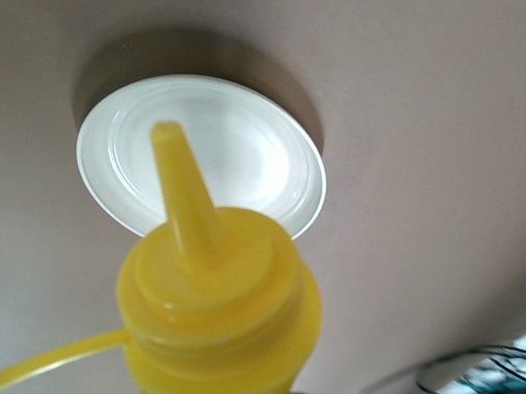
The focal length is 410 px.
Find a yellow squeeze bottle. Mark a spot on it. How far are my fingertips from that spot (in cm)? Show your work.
Where the fingertips would meet: pixel (259, 376), depth ≈ 16.4 cm
Yellow squeeze bottle: pixel (219, 295), depth ≈ 8.4 cm
Ahead = object depth - fingertip depth = 8.4 - 16.4 = -8.0 cm
Right of the fingertips ≈ -0.3 cm
Down from the fingertips ≈ -4.6 cm
Straight-line distance = √(ahead² + right² + down²) = √((-8.0)² + (-0.3)² + (-4.6)²) = 9.2 cm
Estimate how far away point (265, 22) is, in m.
0.249
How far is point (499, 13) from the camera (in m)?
0.242
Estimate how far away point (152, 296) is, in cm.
8.5
